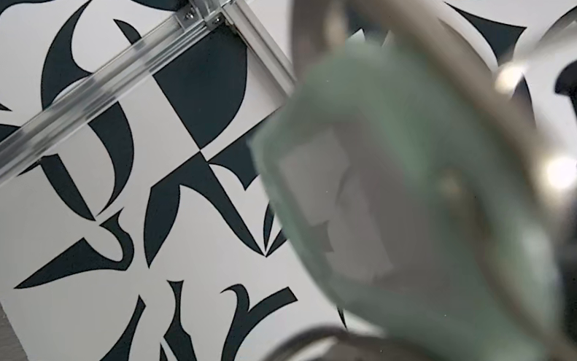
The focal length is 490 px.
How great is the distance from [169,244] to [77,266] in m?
0.13

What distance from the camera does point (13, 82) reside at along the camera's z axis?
56.7 cm

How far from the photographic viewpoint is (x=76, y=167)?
661 mm

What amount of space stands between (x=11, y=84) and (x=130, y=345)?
338 mm

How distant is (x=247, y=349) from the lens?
2.023ft

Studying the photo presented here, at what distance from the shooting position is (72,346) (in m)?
0.62

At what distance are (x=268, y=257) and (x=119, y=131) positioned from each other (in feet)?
0.87

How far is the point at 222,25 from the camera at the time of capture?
27.16 inches

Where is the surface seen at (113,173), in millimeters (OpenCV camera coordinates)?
(-242, -10, 658)

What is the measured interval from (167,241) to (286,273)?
16.1 centimetres

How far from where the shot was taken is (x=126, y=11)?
23.56 inches

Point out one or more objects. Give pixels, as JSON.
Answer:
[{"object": "tag", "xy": [396, 219]}]

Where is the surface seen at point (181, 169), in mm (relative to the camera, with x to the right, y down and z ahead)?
(-147, -15, 657)

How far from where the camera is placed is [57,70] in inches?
23.77

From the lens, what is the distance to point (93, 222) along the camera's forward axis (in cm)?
64.7
